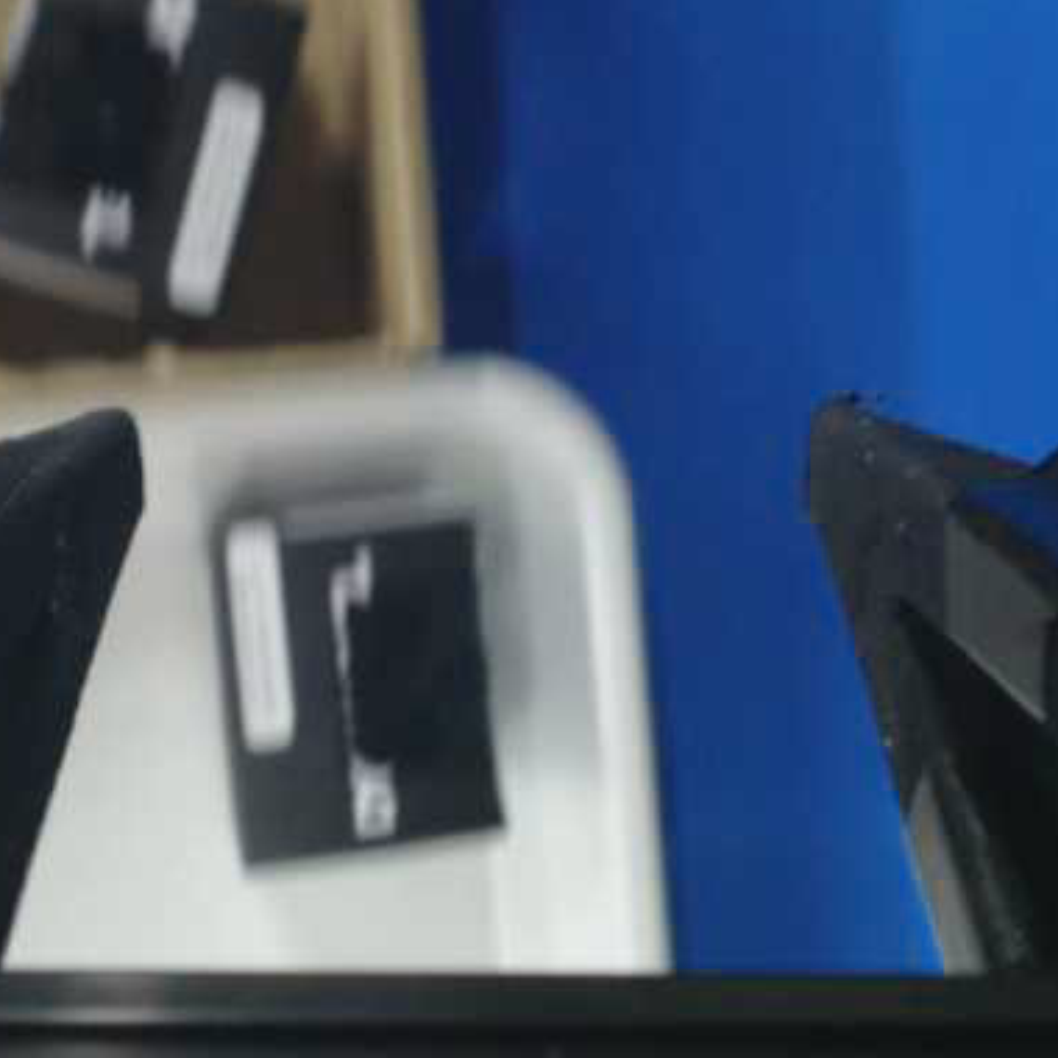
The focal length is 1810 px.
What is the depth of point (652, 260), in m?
0.38
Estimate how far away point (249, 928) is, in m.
0.36
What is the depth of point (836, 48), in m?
0.39
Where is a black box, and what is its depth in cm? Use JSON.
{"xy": [129, 123], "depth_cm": 31.3}
